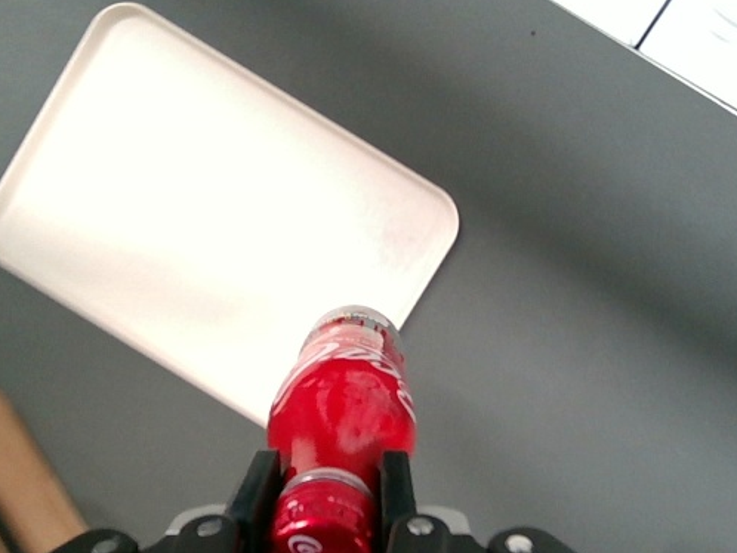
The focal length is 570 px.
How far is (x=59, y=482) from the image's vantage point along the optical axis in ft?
1.743

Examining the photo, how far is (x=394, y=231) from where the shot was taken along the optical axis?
0.529m

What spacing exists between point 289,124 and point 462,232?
188 mm

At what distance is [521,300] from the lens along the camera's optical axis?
53.6 centimetres

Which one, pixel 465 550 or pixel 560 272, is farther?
pixel 560 272

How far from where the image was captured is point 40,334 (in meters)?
0.530

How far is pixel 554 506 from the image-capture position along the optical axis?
1.782 ft

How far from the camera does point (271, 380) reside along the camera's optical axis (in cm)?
53.3

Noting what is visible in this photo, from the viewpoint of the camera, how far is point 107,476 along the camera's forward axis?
0.535 metres

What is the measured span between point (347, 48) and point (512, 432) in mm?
391

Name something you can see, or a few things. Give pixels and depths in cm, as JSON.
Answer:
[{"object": "slim red coke bottle", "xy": [338, 422], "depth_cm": 15.9}]

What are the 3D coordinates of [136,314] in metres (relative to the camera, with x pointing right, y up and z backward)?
(-0.217, -0.035, -0.529)

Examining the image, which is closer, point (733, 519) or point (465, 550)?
point (465, 550)

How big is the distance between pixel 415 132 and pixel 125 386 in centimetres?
36.2

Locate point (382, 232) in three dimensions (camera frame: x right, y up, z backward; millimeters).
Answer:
(13, 40, -529)

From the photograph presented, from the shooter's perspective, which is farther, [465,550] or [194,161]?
[194,161]

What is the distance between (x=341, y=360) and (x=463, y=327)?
364 mm

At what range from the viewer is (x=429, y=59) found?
52.8 centimetres
